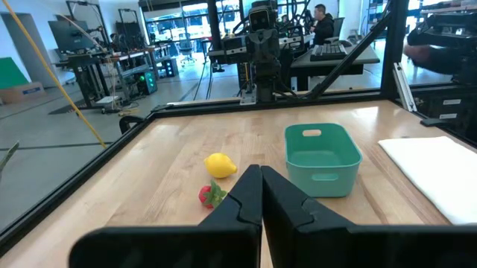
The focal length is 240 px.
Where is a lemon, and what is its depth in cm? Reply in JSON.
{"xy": [220, 167], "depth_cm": 41.0}
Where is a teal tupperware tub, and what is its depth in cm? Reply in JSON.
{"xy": [323, 155], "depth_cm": 45.0}
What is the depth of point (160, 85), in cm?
504.5
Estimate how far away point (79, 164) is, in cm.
246.7
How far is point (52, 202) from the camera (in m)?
0.396
